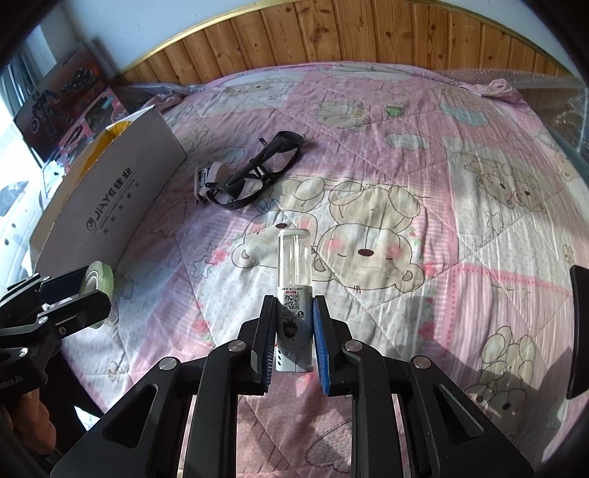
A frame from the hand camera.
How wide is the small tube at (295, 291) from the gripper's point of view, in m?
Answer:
about 0.017 m
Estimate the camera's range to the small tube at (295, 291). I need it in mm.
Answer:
about 118 mm
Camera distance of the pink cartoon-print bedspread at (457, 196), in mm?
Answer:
about 205 mm
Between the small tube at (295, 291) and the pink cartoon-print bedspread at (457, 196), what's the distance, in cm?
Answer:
about 22.1 cm
